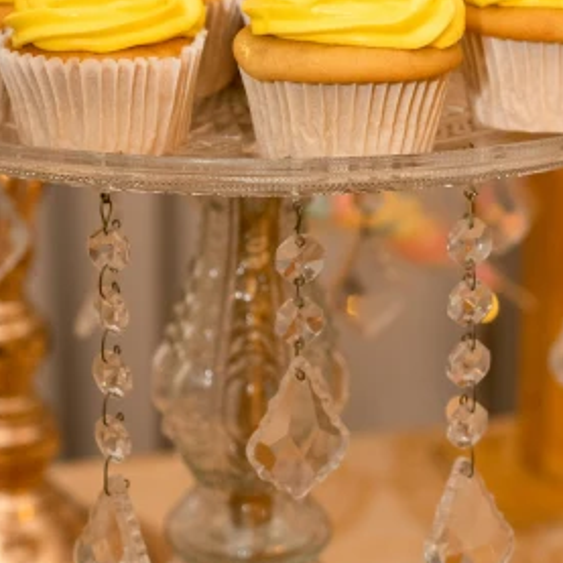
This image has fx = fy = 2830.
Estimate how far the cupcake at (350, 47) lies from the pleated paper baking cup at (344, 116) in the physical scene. I get 0.021 metres.
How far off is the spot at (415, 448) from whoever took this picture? The depth is 1.336 metres.
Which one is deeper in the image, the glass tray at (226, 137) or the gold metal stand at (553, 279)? The gold metal stand is the more distant one.
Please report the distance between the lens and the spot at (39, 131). 0.869 metres.
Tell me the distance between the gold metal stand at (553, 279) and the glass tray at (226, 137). It comes to 0.426 metres.
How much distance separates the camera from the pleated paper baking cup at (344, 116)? Roughly 0.853 metres.
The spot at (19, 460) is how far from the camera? Around 1.161 metres.
